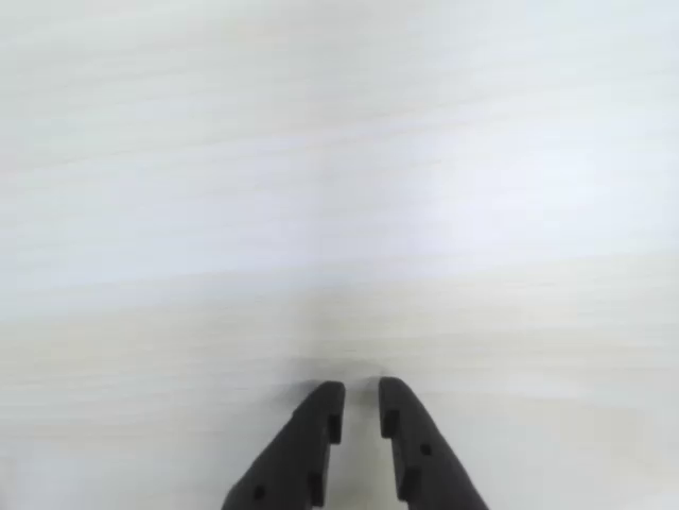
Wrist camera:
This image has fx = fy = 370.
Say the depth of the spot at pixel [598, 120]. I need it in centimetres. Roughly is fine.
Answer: 12 cm
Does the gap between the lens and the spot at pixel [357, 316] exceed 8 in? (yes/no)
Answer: no
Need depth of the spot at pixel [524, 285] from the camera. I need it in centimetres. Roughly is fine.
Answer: 12 cm
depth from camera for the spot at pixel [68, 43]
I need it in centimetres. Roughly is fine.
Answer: 14 cm
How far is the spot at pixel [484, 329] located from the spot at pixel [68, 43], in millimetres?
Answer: 187 mm
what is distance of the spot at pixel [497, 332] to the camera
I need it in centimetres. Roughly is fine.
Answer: 12 cm
